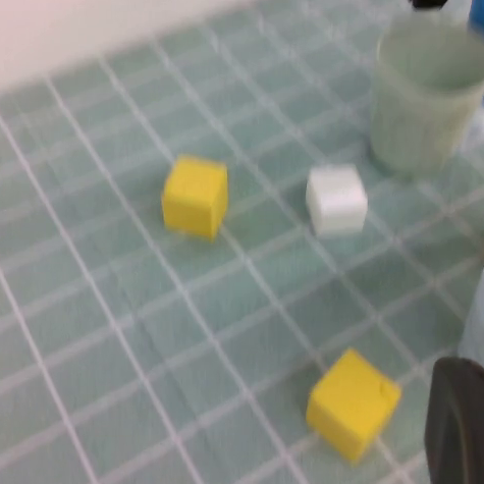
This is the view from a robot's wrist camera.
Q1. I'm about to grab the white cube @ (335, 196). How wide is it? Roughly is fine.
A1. 4cm

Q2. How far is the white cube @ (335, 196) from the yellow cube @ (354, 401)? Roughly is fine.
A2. 15cm

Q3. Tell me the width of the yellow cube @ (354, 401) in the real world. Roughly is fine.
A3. 4cm

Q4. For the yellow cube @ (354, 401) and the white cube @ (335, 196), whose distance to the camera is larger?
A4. the white cube

